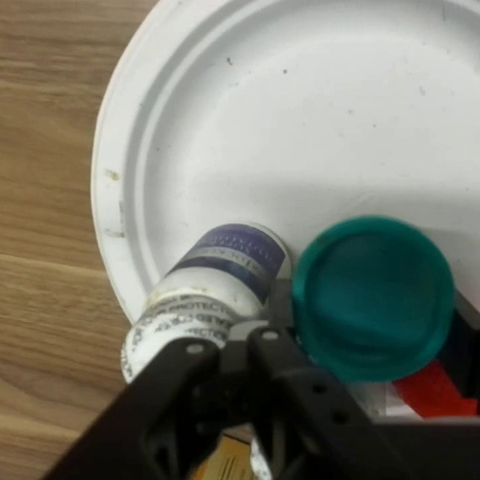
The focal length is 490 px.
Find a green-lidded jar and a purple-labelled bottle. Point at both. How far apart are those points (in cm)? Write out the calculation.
Green-lidded jar: pixel (375, 293), depth ≈ 15.0 cm
Purple-labelled bottle: pixel (238, 259), depth ≈ 16.7 cm
Gap in the image plane ≈ 4.4 cm
Depth gap = 16.7 − 15.0 = 1.7 cm
Distance = √(gap in the image plane² + depth gap²) = √(4.4² + 1.7²) = 4.7 cm
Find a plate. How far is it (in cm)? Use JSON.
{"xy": [410, 114], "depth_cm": 19.1}
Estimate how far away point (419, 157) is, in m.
0.20
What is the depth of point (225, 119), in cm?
20.5
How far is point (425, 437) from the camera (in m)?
0.09
